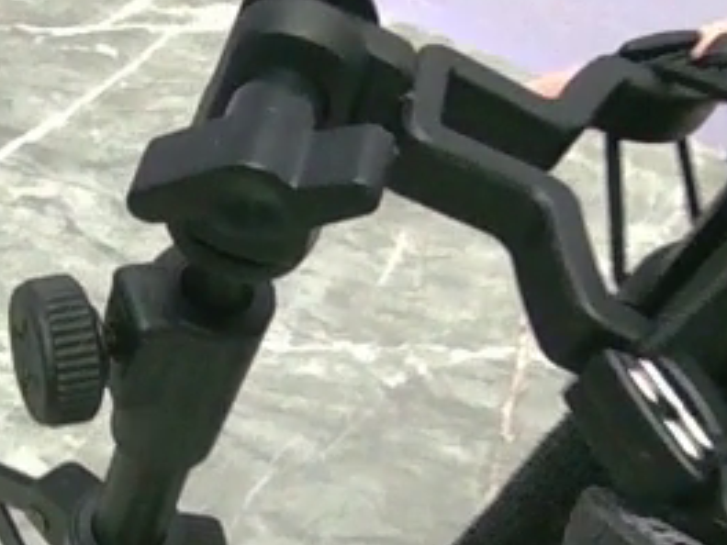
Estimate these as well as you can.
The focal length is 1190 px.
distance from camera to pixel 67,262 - 37.9 cm
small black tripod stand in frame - Yes
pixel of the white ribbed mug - Not in view
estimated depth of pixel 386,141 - 14.4 cm
